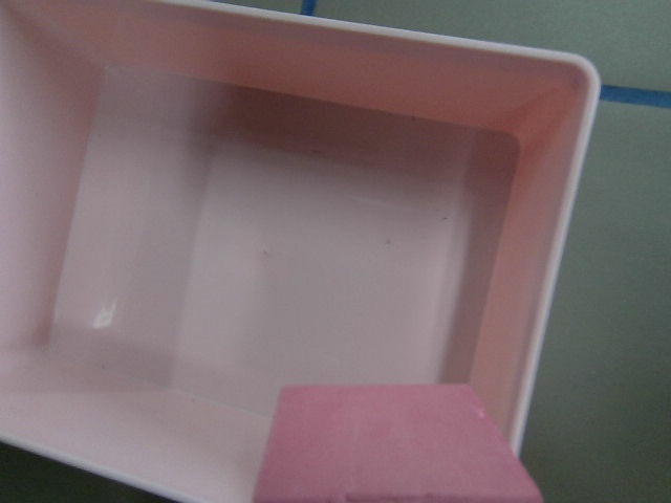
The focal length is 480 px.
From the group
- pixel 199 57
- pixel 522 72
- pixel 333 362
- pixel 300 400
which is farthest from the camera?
pixel 333 362

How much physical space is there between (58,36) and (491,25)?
29.3 centimetres

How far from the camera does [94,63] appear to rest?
36.3 centimetres

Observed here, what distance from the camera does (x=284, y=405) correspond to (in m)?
0.14

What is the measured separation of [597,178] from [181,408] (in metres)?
0.32

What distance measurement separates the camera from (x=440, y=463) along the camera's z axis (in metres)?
0.12

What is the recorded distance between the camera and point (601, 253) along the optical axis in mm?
316

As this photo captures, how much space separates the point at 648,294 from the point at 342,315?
199 mm

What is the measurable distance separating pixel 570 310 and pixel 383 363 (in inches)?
5.06

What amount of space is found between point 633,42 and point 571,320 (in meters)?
0.18

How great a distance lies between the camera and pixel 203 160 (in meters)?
0.36

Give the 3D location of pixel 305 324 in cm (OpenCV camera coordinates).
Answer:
(-2.2, 5.3, 34.2)

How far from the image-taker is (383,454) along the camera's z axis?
0.394 feet

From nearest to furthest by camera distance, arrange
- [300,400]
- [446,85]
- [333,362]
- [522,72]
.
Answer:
[300,400] → [522,72] → [446,85] → [333,362]

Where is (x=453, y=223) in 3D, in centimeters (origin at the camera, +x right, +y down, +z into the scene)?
(7.9, -1.8, 32.7)

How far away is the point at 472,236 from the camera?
0.33 meters

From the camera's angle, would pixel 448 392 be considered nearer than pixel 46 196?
Yes

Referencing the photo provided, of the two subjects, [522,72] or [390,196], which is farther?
[390,196]

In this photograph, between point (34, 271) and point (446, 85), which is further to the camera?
point (34, 271)

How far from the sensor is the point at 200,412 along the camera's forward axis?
335 mm

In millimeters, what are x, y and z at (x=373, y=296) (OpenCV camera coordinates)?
(26, 32, 335)

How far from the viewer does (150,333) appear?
36.2cm

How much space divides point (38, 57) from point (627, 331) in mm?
428
